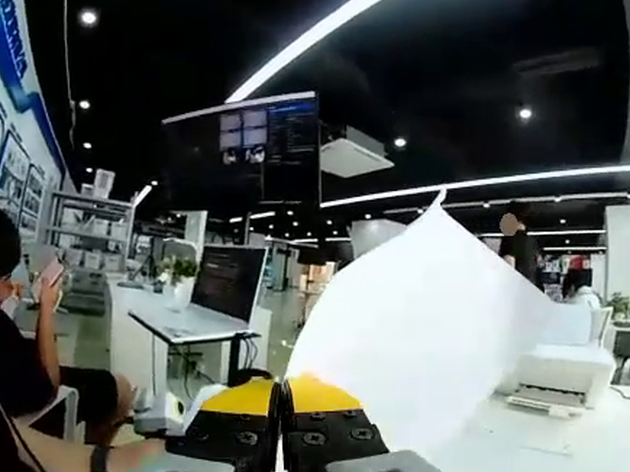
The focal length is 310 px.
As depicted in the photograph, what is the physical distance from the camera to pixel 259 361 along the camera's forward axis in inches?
89.97

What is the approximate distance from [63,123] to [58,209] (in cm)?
178.6

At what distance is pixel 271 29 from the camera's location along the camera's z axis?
2.05 meters

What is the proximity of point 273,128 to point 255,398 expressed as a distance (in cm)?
85.5

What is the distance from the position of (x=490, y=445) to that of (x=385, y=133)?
3.60 m

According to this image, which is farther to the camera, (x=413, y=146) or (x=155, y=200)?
(x=155, y=200)

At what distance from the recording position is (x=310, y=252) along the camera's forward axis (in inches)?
206.66

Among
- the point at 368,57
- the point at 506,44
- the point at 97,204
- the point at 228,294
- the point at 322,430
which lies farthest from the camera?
the point at 97,204

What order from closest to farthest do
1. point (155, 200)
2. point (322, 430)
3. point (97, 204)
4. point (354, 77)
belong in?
point (322, 430) < point (354, 77) < point (97, 204) < point (155, 200)

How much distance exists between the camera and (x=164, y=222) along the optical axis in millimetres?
5132

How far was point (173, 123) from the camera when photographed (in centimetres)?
95.6

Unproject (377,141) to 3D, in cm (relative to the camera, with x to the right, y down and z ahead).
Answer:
(80.5, -119.4, 368.6)

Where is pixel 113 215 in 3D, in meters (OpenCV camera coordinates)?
(-3.292, -0.366, 4.232)

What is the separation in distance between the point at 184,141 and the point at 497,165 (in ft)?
13.81

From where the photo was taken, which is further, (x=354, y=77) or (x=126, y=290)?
(x=354, y=77)

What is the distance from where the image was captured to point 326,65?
248.7cm

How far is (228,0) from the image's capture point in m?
1.71

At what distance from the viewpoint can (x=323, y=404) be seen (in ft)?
0.29

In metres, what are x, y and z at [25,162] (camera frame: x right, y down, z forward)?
(-2.843, -0.769, 1.937)

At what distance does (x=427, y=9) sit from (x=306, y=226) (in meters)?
4.59

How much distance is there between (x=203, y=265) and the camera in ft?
3.37

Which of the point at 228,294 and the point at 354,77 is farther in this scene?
the point at 354,77

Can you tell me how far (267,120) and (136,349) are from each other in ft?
5.19
